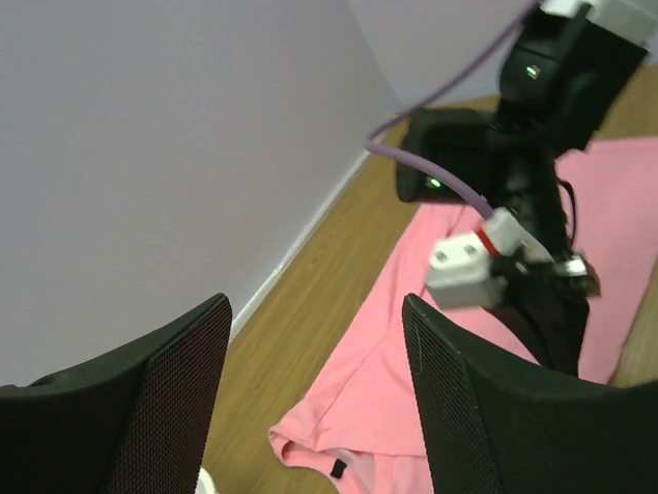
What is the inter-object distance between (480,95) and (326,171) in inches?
14.92

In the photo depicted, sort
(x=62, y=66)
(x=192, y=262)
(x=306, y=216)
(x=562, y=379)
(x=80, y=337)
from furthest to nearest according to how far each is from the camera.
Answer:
(x=306, y=216) > (x=192, y=262) > (x=80, y=337) > (x=62, y=66) > (x=562, y=379)

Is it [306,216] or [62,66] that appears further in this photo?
[306,216]

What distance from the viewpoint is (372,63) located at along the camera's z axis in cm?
100.9

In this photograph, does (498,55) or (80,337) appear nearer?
(80,337)

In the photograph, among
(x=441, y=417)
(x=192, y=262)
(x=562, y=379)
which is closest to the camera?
(x=562, y=379)

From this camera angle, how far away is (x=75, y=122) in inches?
24.14

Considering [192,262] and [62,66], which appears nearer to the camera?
[62,66]

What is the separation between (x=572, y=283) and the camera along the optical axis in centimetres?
28.8

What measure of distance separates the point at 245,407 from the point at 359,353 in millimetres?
208

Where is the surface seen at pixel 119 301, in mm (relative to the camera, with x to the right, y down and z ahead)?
(-353, 92, 681)

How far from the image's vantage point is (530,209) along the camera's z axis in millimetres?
297

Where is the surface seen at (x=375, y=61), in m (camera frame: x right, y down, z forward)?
(0.116, -0.461, 1.013)

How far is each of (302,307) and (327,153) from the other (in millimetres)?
400

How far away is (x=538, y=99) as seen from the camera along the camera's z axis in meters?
0.280

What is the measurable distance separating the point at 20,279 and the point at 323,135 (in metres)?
0.636

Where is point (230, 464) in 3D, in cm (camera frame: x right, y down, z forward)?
(-14.0, 30.8, 56.8)

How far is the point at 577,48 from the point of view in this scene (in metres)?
0.257

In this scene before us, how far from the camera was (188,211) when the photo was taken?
743mm

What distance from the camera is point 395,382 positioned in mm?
508

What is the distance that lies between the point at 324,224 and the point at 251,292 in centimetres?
21.1

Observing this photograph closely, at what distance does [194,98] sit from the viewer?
2.397 feet

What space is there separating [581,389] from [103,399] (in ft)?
0.256
